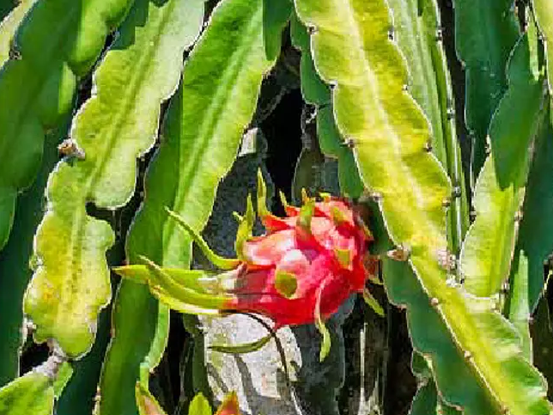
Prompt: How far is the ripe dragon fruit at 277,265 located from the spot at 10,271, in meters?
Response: The distance is about 0.18 metres.

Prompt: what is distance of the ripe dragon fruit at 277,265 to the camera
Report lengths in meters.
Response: Depth: 1.33 metres.

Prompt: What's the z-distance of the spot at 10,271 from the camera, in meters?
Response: Maybe 1.39 metres.

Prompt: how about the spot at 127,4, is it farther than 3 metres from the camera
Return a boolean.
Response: False

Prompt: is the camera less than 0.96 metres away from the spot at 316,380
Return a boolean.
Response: False

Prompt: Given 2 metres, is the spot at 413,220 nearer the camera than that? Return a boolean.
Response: True

